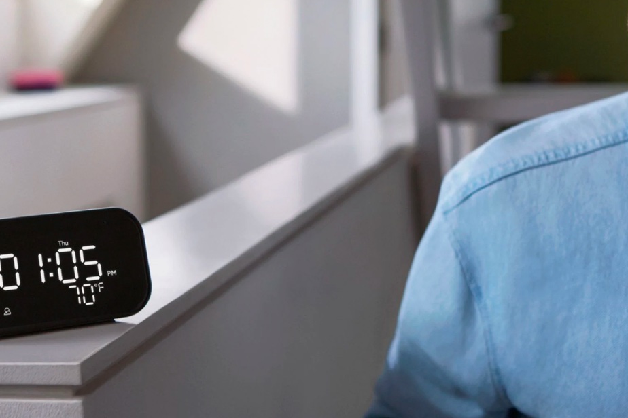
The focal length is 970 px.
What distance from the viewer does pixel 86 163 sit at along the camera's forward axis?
2853 mm

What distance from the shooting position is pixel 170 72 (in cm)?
328

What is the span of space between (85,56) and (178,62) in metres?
0.33

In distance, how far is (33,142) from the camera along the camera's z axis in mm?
2539

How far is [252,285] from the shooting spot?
1037mm

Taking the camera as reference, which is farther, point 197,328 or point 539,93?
point 539,93

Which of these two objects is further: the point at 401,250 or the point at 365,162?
the point at 401,250

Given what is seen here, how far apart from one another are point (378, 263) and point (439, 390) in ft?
3.07

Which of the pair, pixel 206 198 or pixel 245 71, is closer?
pixel 206 198

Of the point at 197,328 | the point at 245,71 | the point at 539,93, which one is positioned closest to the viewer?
the point at 197,328

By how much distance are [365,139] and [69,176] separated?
1.03 m

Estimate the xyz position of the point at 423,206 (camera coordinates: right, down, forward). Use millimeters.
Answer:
(242, -5, 2140)

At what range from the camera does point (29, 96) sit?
9.54ft

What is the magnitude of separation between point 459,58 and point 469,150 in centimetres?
32

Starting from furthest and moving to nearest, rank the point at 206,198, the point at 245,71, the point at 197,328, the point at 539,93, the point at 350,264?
the point at 245,71 → the point at 539,93 → the point at 350,264 → the point at 206,198 → the point at 197,328

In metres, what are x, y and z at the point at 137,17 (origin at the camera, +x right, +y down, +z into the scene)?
(-0.60, -0.65, 3.26)

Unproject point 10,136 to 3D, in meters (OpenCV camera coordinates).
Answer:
(-0.76, -0.18, 2.42)

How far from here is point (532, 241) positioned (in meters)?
0.90

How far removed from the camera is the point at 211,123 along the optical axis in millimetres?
3271

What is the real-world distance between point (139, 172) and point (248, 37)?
0.59 metres

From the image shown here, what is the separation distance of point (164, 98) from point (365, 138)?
4.35 ft

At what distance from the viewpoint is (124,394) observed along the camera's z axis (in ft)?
2.36

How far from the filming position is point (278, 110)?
10.6 feet
